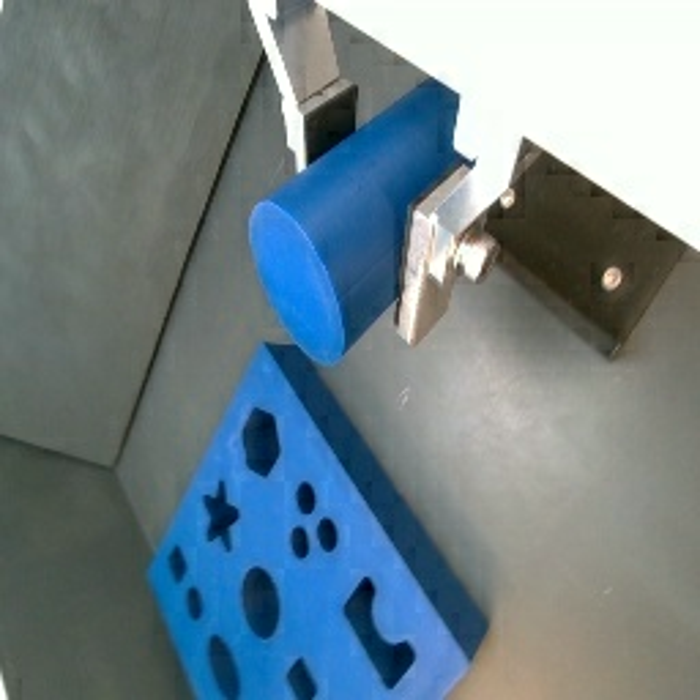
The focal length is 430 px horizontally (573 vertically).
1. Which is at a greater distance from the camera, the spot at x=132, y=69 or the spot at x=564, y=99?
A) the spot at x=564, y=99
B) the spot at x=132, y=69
B
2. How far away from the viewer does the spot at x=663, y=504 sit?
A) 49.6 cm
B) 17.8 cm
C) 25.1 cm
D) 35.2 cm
C
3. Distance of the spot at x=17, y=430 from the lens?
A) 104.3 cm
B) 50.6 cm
B
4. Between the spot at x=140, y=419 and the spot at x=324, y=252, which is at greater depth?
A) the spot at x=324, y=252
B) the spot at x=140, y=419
B
